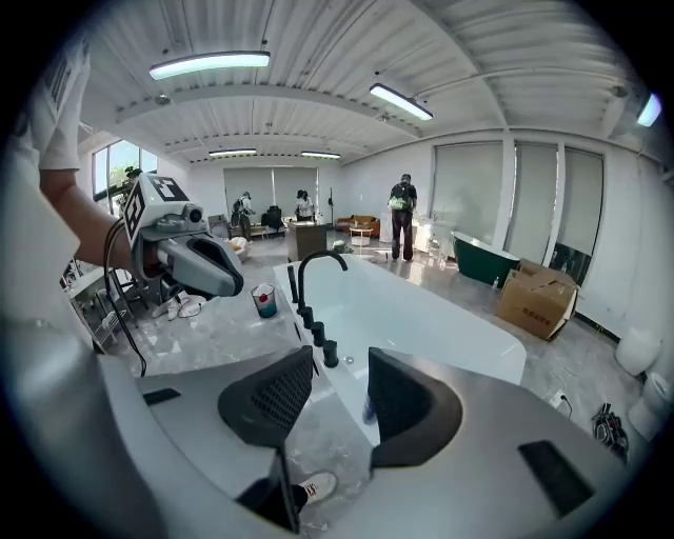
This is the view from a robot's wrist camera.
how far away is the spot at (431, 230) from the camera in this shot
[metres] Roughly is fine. 3.1 meters
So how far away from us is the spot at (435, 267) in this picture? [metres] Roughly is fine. 2.8 meters
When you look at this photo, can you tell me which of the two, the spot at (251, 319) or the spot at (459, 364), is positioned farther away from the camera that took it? The spot at (251, 319)
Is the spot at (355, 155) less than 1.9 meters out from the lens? No
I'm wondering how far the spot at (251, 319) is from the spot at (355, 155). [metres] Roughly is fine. 5.6 meters
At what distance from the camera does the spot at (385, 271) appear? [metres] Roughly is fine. 1.2 meters
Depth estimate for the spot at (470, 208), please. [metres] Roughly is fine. 2.7 meters
